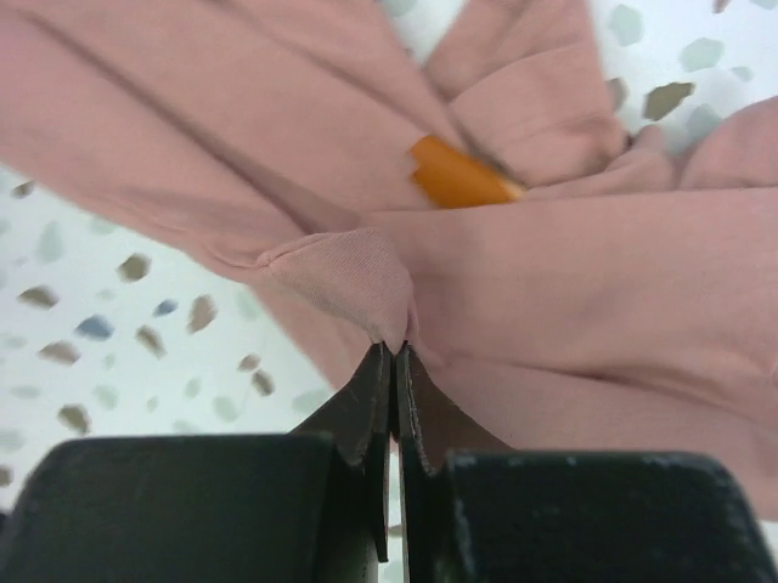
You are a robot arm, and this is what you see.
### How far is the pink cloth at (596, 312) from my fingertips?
3.6 inches, roughly.

